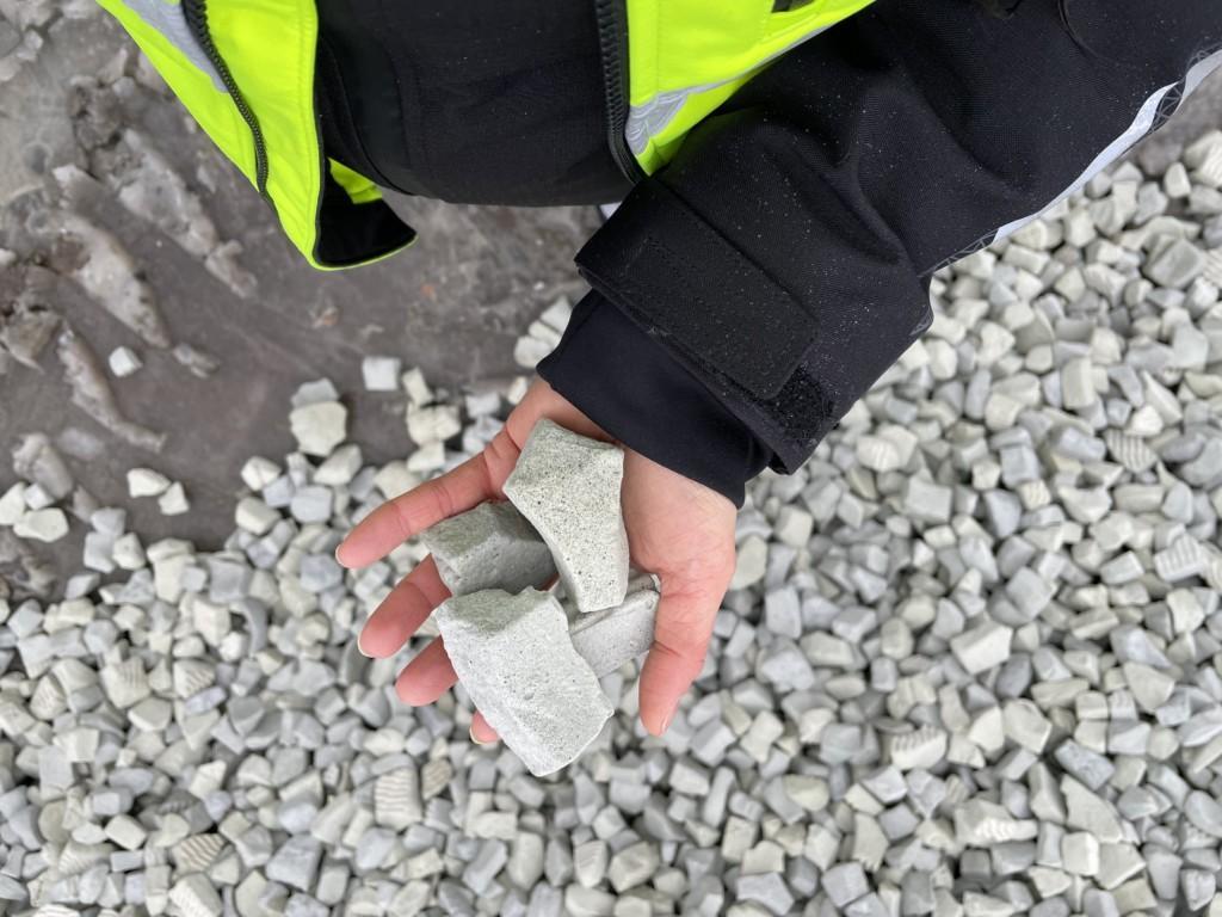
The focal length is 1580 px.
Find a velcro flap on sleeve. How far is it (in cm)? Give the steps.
Pixel: (697, 290)
Edges: (609, 221), (795, 368)
Span in the image = √((795 − 609)² + (368 − 221)²) = 237 px
Physical span ≈ 9.0 cm
Depth = focal length × physical span ÷ span in the image = 1580 × 9.0 ÷ 237 = 60.0 cm
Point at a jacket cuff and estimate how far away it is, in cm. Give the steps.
Pixel: (652, 401)
Edges: (566, 330), (750, 479)
Span in the image = √((750 − 566)² + (479 − 330)²) = 237 px
Physical span ≈ 9.3 cm
Depth = focal length × physical span ÷ span in the image = 1580 × 9.3 ÷ 237 = 62.0 cm
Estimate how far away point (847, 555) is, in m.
0.846
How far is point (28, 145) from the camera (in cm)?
87.3
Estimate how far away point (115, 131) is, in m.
0.885
